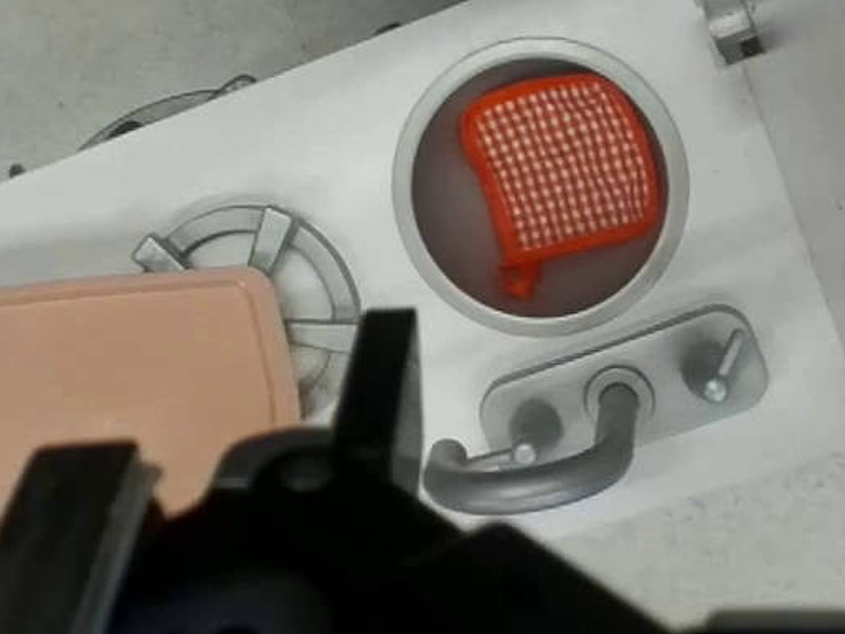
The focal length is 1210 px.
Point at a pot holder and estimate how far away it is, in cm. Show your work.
Pixel: (557, 134)
Endpoints: (539, 78), (584, 249)
Size in pixels = √((584 − 539)² + (249 − 78)²) = 177 px
Actual size ≈ 10.3 cm
Depth = focal length × actual size / size in pixels = 1210 × 10.3 / 177 = 70.4 cm
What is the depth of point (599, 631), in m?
0.086
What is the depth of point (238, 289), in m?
0.659
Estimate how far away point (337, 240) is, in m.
0.678
